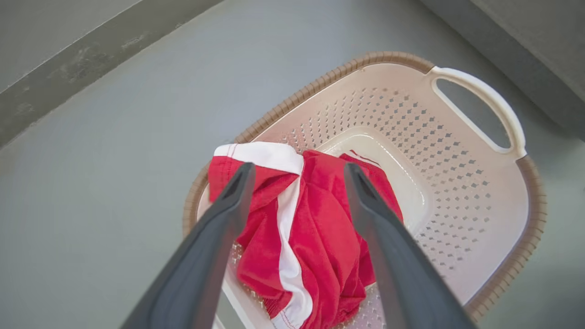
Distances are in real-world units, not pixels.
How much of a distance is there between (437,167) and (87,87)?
0.567m

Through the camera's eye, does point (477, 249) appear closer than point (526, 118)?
Yes

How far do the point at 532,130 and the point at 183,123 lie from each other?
561 millimetres

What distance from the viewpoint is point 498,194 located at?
20.1cm

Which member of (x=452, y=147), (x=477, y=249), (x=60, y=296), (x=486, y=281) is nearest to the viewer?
(x=486, y=281)

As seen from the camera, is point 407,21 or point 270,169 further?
point 407,21

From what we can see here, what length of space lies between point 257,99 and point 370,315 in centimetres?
32.1

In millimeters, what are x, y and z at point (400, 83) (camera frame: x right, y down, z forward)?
(114, -78, 234)

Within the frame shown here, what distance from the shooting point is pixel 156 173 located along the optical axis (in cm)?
34.2

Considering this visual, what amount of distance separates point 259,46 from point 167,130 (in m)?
0.210

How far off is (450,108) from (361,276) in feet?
0.633

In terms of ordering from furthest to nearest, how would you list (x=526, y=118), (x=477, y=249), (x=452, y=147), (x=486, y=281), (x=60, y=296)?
1. (x=526, y=118)
2. (x=60, y=296)
3. (x=452, y=147)
4. (x=477, y=249)
5. (x=486, y=281)

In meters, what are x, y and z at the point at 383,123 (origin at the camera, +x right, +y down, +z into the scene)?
(0.122, -0.046, 0.300)

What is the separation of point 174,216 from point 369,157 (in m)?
0.299

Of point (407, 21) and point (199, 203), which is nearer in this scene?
point (199, 203)

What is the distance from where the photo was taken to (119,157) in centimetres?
34.9

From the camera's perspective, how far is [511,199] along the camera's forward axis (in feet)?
0.619

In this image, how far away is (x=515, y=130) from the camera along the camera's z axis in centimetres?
17.3

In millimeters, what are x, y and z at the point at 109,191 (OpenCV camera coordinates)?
(-282, 52, 337)

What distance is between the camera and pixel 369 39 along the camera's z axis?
384 mm

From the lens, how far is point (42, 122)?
36.7cm

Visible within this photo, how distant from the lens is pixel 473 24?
0.947 feet

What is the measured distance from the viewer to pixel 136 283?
30.7 centimetres
